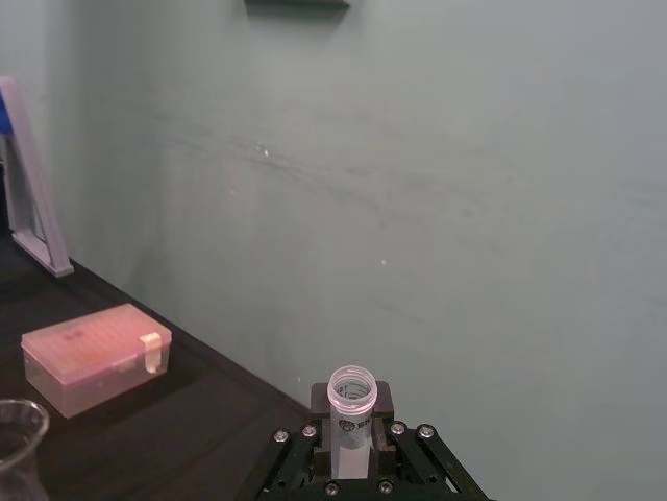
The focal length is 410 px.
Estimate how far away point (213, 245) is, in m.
0.972
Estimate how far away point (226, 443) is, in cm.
40.1
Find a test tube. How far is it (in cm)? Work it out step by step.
Location: (352, 388)
Endpoints: (330, 422), (371, 422)
Apparent span = 371 − 330 = 41 px
Physical span ≈ 1.4 cm
Distance from the camera = focal length × physical span / apparent span = 410 × 1.4 / 41 = 14.0 cm
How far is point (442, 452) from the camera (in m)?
0.125
